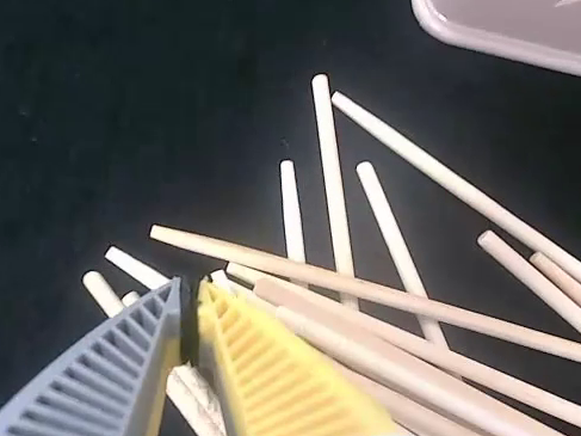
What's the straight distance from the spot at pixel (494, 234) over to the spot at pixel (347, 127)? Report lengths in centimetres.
6.3 centimeters

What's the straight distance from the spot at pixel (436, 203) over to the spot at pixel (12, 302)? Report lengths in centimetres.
14.6 centimeters

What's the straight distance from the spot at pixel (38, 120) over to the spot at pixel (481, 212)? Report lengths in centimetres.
15.9 centimeters

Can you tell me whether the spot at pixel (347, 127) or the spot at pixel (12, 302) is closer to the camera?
The spot at pixel (12, 302)

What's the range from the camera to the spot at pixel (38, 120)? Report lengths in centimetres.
18.7 centimeters

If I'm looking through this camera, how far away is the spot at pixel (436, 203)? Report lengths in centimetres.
19.5 centimeters

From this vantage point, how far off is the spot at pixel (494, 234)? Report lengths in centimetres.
19.3 centimeters

